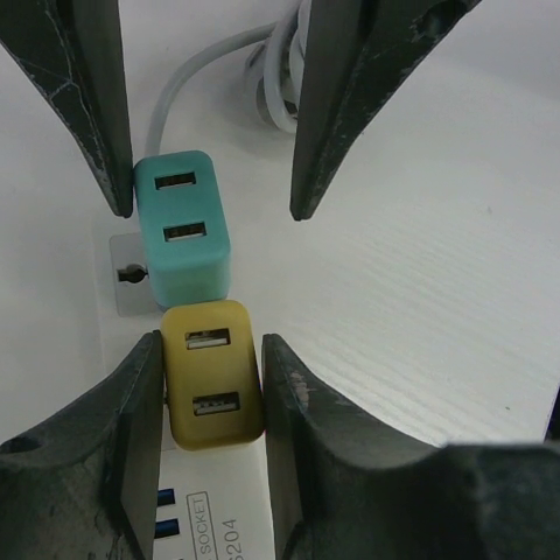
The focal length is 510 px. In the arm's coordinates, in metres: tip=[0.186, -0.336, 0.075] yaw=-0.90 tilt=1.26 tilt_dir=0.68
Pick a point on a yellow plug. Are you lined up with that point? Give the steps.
Yellow plug: at (205, 329)
Going straight down, the gripper lands at: (221, 384)
Error right in the image ≈ -0.002 m
Error up in the image ≈ 0.000 m
Image right, in the arm's axes = (cos(yaw), sin(yaw)) = (cos(-0.90), sin(-0.90)) = (0.622, -0.783)
Image up, in the arm's axes = (-sin(yaw), cos(yaw)) = (0.783, 0.622)
Move = error right × image right + error up × image up = -0.002 × (0.622, -0.783) + 0.000 × (0.783, 0.622) = (-0.001, 0.002) m
Goal = tip + move = (0.186, -0.336) + (-0.001, 0.002) = (0.185, -0.334) m
Distance to move = √((-0.001)² + 0.002²) = 0.002 m
Lined up (within 0.02 m)? 0.002 < 0.02, so yes
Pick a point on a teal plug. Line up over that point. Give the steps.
Teal plug: at (179, 198)
Going straight down, the gripper lands at: (221, 384)
Error right in the image ≈ -0.010 m
Error up in the image ≈ 0.042 m
Image right, in the arm's axes = (cos(yaw), sin(yaw)) = (cos(-0.90), sin(-0.90)) = (0.622, -0.783)
Image up, in the arm's axes = (-sin(yaw), cos(yaw)) = (0.783, 0.622)
Move = error right × image right + error up × image up = -0.010 × (0.622, -0.783) + 0.042 × (0.783, 0.622) = (0.027, 0.034) m
Goal = tip + move = (0.186, -0.336) + (0.027, 0.034) = (0.213, -0.302) m
Distance to move = √(0.027² + 0.034²) = 0.043 m
Lined up already (within 0.02 m)? 0.043 ≥ 0.02, so no
